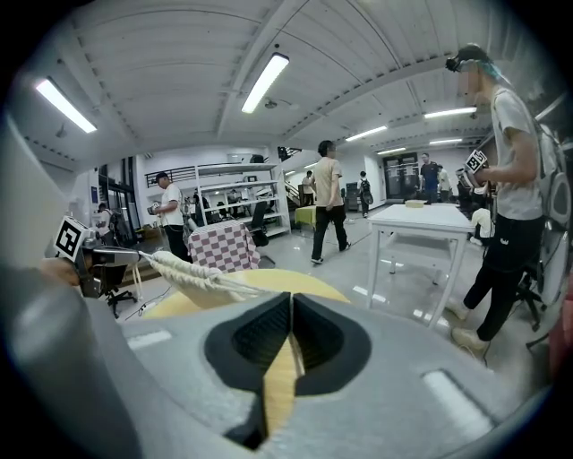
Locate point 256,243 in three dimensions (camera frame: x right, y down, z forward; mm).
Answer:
(-463, 248, 1863)

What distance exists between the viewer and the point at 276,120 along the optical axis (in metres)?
2.954

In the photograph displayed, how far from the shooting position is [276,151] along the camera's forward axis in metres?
3.906

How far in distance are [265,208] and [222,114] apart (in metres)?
2.178

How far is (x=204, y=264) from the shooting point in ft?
4.440

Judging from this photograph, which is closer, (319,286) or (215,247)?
(319,286)

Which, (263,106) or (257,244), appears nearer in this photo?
(257,244)

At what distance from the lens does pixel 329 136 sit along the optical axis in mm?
4253

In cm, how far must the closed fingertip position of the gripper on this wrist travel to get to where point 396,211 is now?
119.8

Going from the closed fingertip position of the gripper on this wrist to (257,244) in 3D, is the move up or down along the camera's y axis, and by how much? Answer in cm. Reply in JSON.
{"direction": "down", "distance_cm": 20.8}

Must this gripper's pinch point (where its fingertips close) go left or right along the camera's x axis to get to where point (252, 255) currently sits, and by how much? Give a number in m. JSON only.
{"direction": "left", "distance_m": 0.453}

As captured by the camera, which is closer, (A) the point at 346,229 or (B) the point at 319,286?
(B) the point at 319,286

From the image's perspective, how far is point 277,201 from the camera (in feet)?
13.191

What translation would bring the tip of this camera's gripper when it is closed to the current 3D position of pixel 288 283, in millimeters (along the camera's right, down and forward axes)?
(5, 131, 305)

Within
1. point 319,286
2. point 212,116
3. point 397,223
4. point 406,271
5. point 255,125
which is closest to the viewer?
point 319,286

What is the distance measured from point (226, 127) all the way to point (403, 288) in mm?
4508

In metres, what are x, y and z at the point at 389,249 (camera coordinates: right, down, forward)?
(0.678, 0.163, 0.798)

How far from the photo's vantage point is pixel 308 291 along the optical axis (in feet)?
1.176

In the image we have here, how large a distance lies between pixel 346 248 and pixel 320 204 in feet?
3.242

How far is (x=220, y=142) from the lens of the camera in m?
3.089

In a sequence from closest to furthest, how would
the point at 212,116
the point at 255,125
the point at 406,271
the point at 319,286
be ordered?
the point at 319,286
the point at 406,271
the point at 212,116
the point at 255,125

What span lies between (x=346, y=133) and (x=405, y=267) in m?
4.565

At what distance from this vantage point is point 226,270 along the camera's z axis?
4.892 feet

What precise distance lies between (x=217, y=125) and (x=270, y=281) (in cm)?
371.7

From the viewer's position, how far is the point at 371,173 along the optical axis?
504.3 cm

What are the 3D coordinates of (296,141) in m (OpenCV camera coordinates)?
(0.251, -2.910, 4.234)

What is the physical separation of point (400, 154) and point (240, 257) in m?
6.961
